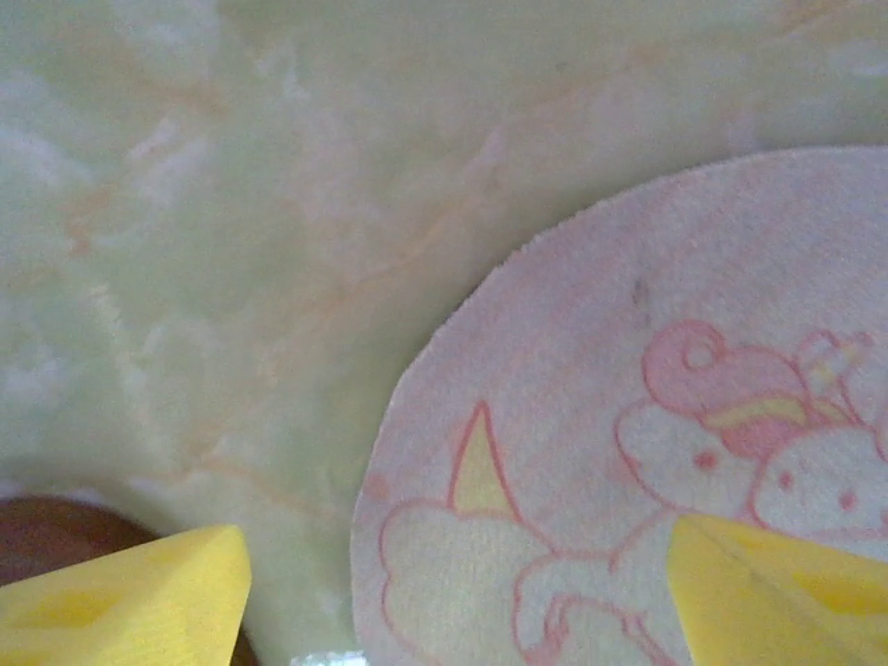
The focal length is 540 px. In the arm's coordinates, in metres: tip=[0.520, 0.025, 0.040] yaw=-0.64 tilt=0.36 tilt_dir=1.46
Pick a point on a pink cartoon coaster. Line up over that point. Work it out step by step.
Pink cartoon coaster: pixel (676, 354)
Spot straight below the gripper: (475, 495)
Gap right in the picture ≈ 0.039 m
Gap up in the picture ≈ 0.030 m
Picture right, in the arm's axes = (cos(yaw), sin(yaw)) = (cos(-0.64), sin(-0.64)) = (0.802, -0.597)
Picture up, in the arm's axes = (-sin(yaw), cos(yaw)) = (0.597, 0.802)
Move = gap right × picture right + gap up × picture up = 0.039 × (0.802, -0.597) + 0.030 × (0.597, 0.802) = (0.049, 0.001) m
Target = tip + move = (0.520, 0.025) + (0.049, 0.001) = (0.569, 0.026) m
Distance to move = √(0.049² + 0.001²) = 0.049 m
Already lined up (within 0.02 m)? 0.049 ≥ 0.02, so no
